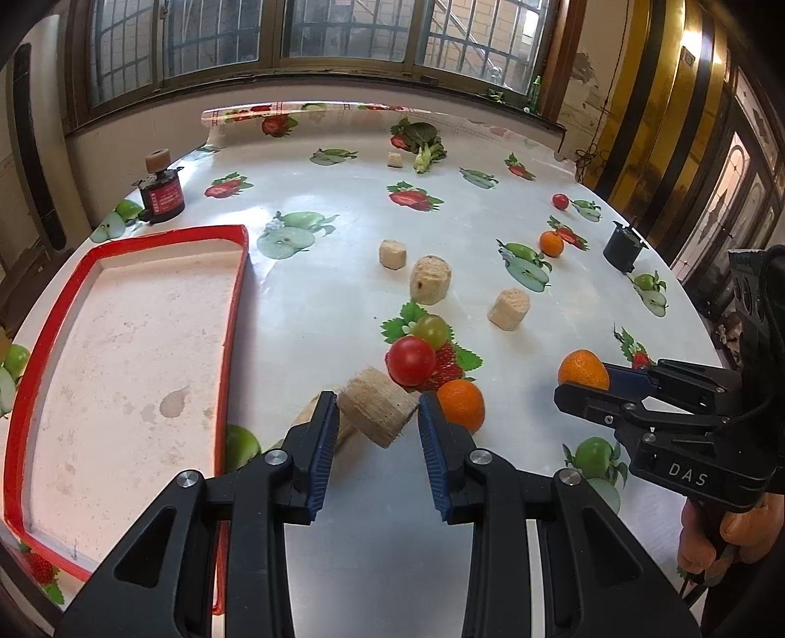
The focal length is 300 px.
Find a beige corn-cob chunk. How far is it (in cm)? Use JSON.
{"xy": [377, 406], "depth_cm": 10.8}
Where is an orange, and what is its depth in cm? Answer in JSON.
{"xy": [459, 397], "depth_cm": 16.5}
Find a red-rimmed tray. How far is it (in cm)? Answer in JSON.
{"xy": [123, 278], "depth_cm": 22.9}
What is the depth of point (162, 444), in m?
0.146
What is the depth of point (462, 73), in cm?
106.1
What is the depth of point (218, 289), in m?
0.237
